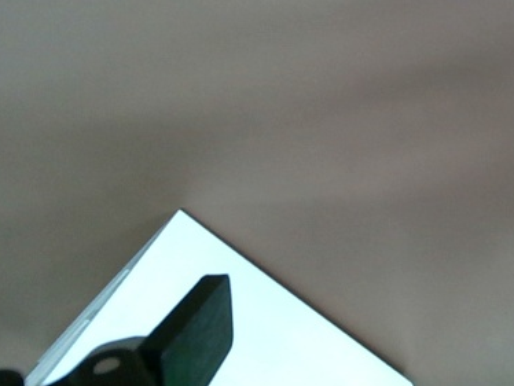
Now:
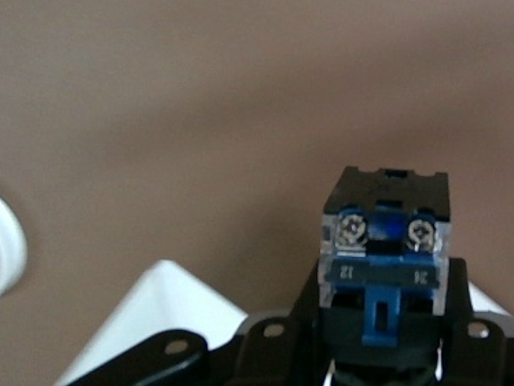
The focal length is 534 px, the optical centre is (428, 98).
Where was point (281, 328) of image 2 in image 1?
on the gripper
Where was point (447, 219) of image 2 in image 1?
moved
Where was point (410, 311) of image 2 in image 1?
moved
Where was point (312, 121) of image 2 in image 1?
[63, 99]
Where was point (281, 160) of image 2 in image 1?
[33, 134]
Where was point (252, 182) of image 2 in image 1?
[5, 154]
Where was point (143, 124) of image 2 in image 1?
out of view
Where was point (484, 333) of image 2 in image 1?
on the gripper
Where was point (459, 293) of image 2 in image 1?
on the gripper
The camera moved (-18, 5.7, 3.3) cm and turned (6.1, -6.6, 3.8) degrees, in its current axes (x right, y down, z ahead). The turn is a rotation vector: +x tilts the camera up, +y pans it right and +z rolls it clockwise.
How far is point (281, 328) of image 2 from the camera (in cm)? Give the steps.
Match in image 1: it moves with the camera, so can't triangulate
Depth ≈ 11.8 cm
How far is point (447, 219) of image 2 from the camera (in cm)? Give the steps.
Match in image 1: it moved, so can't triangulate
Depth ≈ 12.6 cm
